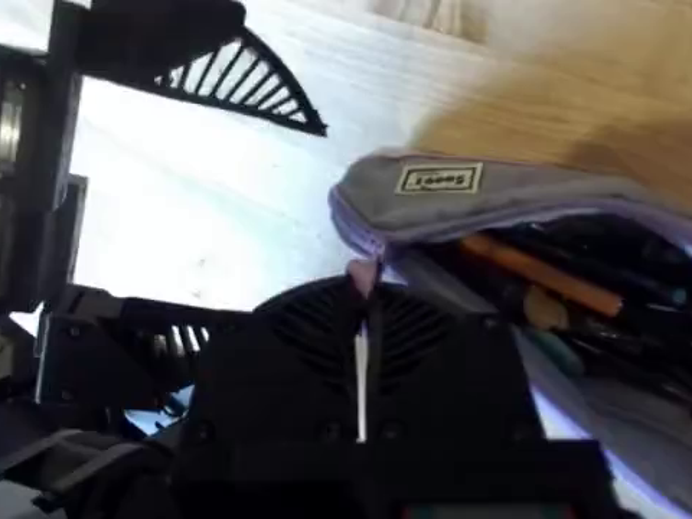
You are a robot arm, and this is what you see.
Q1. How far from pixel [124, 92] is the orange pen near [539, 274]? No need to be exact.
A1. I get 34cm.

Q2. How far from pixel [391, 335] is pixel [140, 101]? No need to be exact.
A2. I get 34cm.

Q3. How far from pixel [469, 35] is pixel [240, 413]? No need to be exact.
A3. I get 25cm.

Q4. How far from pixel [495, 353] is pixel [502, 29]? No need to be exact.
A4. I get 21cm.

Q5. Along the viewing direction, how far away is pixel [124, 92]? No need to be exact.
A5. Maybe 41cm.

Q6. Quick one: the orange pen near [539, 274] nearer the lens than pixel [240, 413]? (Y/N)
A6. N

